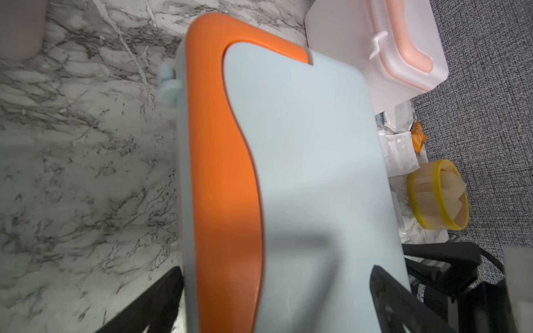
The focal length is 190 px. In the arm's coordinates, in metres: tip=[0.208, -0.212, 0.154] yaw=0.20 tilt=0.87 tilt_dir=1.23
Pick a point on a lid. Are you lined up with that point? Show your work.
Lid: pixel (411, 53)
Going straight down, the gripper lands at: (207, 244)
Offset right in the image ≈ 0.198 m
Offset up in the image ≈ 0.215 m
Image right, in the arm's axes = (cos(yaw), sin(yaw)) = (cos(0.20), sin(0.20)) = (0.980, 0.199)
Image up, in the arm's axes = (-sin(yaw), cos(yaw)) = (-0.199, 0.980)
Move = offset right × image right + offset up × image up = 0.198 × (0.980, 0.199) + 0.215 × (-0.199, 0.980) = (0.151, 0.250) m
Target = tip + move = (0.208, -0.212) + (0.151, 0.250) = (0.359, 0.038) m
Distance to move = √(0.151² + 0.250²) = 0.292 m
Lined up (within 0.02 m)? 0.292 ≥ 0.02, so no
